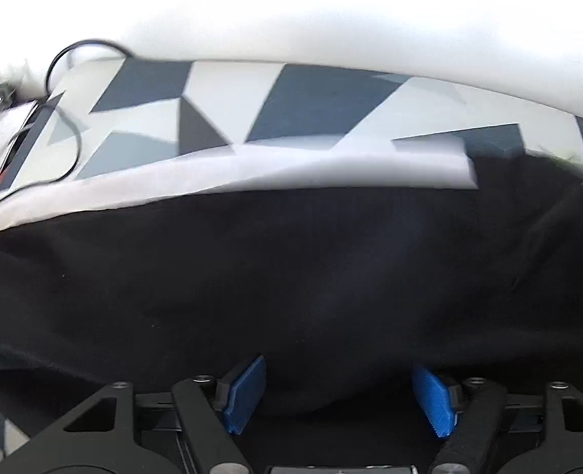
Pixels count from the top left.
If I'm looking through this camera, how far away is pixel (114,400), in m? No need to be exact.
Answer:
It's roughly 0.08m from the lens.
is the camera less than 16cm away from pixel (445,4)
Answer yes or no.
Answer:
no
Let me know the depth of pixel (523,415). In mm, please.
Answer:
Depth: 75mm.
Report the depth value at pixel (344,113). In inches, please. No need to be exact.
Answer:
Approximately 10in.
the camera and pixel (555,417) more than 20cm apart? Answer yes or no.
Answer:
no
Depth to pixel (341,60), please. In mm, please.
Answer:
It's 325mm away.
